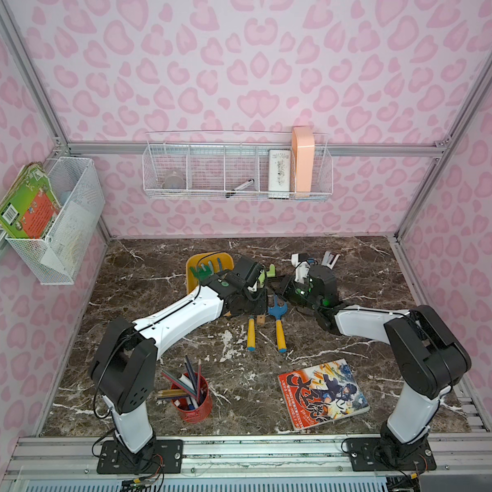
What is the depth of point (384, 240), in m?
1.228
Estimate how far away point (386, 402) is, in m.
0.831
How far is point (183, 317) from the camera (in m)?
0.541
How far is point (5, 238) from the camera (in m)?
0.690
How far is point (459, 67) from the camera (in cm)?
82.1
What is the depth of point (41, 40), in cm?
76.7
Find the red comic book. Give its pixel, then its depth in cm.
(320, 393), 82.8 cm
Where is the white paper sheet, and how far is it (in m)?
(72, 232), 0.867 m
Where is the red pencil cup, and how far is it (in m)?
(190, 395), 0.793 m
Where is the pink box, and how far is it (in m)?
(302, 137), 0.838 m
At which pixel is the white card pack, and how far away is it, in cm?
(279, 161), 93.8 cm
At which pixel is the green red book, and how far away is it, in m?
(27, 209), 0.727 m
